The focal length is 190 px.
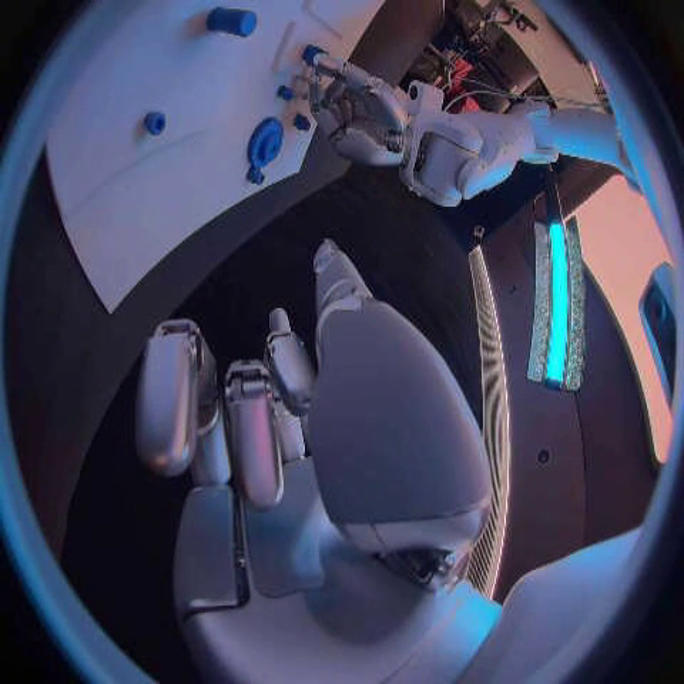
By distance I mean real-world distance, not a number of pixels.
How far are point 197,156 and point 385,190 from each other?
72.35 inches

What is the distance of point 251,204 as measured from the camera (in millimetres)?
291

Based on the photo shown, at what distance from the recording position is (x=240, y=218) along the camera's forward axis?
0.940ft

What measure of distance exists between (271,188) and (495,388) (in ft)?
5.832

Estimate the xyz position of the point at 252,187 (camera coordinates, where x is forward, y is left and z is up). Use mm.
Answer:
(251, 132, 197)

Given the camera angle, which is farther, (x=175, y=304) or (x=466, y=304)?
(x=466, y=304)

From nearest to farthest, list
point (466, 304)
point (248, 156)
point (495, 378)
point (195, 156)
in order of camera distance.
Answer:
1. point (195, 156)
2. point (248, 156)
3. point (495, 378)
4. point (466, 304)

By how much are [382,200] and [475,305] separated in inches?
54.62

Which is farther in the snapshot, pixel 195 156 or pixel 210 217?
pixel 210 217

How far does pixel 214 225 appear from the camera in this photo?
23.4 centimetres

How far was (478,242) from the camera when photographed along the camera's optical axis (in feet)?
7.202

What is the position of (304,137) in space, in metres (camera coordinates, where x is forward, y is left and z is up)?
(0.270, 0.058, 0.298)

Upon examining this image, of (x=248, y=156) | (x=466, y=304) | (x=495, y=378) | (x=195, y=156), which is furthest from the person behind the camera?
(x=466, y=304)

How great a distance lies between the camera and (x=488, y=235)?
6.971 ft

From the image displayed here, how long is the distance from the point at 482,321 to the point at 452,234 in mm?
1158

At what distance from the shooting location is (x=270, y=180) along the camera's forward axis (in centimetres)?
27.9

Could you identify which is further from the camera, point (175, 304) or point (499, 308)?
point (499, 308)

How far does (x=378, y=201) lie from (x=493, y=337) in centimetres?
144.5

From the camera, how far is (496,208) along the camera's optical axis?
1.944m

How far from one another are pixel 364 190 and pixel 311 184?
1.121 metres

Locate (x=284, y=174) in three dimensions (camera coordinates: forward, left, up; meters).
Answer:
(0.307, 0.099, 0.258)

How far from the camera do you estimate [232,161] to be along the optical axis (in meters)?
0.176

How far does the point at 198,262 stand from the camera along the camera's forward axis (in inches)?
9.78
